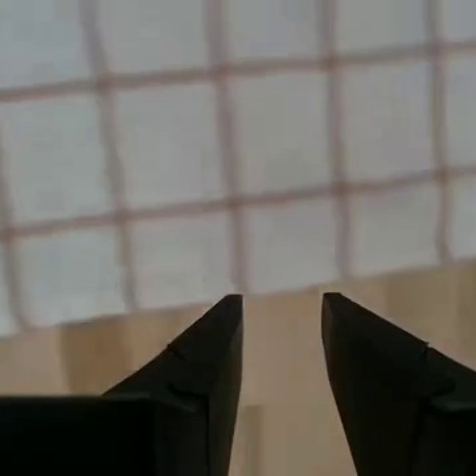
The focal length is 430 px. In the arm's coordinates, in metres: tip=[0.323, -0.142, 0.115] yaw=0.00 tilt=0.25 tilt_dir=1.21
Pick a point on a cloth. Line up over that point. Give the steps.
Cloth: pixel (105, 158)
Spot straight below the gripper: (249, 252)
Error right in the image ≈ -0.071 m
Error up in the image ≈ 0.049 m
Image right, in the arm's axes = (cos(yaw), sin(yaw)) = (cos(0.00), sin(0.00)) = (1.000, 0.000)
Image up, in the arm's axes = (-sin(yaw), cos(yaw)) = (0.000, 1.000)
Move = error right × image right + error up × image up = -0.071 × (1.000, 0.000) + 0.049 × (0.000, 1.000) = (-0.071, 0.049) m
Goal = tip + move = (0.323, -0.142) + (-0.071, 0.049) = (0.252, -0.093) m
Length of the move = √((-0.071)² + 0.049²) = 0.086 m
Lined up already (within 0.02 m)? 0.086 ≥ 0.02, so no
